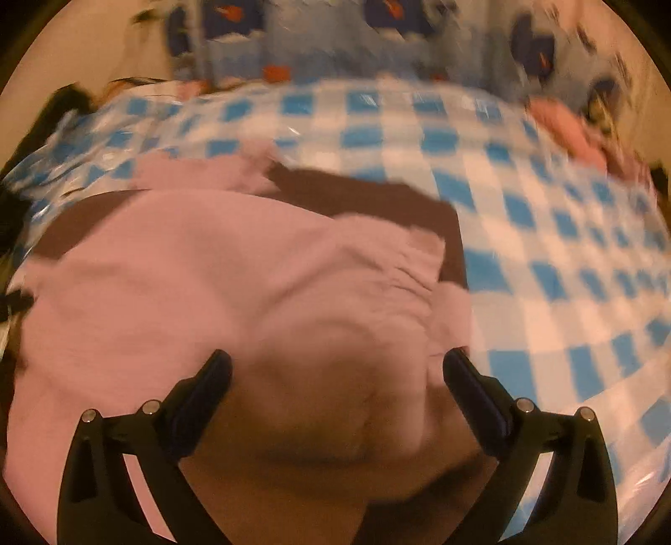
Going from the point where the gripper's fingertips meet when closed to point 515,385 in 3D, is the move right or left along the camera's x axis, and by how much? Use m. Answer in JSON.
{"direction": "right", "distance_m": 0.133}

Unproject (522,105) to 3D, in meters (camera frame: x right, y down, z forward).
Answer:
(0.552, -0.518, 0.476)

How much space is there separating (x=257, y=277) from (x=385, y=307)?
2.98 inches

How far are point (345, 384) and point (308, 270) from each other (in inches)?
2.64

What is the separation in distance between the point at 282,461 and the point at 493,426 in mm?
95

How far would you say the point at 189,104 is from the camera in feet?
1.430

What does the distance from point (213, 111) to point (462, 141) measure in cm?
46.6

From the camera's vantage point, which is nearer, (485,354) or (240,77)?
(485,354)

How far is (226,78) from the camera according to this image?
21.67 inches

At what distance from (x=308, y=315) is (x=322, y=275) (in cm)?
2.5

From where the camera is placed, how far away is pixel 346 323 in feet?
0.448

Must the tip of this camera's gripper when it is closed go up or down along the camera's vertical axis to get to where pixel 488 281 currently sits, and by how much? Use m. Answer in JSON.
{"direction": "up", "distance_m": 0.036}

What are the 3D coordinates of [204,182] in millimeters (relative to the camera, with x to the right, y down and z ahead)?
(-138, -102, 231)

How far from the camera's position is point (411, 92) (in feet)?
1.250

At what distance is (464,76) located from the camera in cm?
51.8

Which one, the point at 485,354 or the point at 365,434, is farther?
the point at 485,354

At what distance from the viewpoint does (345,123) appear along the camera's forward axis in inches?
14.21

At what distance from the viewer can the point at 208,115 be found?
1.273ft

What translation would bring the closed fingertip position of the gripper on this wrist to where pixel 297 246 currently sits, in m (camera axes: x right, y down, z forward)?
(-0.024, -0.057, 0.025)

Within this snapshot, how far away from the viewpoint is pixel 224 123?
0.374 metres

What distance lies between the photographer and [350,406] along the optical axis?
11.7 centimetres

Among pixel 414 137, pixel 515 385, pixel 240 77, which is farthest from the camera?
pixel 240 77

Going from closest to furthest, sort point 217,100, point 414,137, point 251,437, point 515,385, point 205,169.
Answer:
point 251,437, point 515,385, point 205,169, point 414,137, point 217,100

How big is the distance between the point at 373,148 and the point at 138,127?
544 mm

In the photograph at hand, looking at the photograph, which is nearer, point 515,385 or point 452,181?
point 515,385

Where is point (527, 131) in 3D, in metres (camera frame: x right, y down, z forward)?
(0.399, -0.311, 0.357)

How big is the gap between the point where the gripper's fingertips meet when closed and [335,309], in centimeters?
2.3
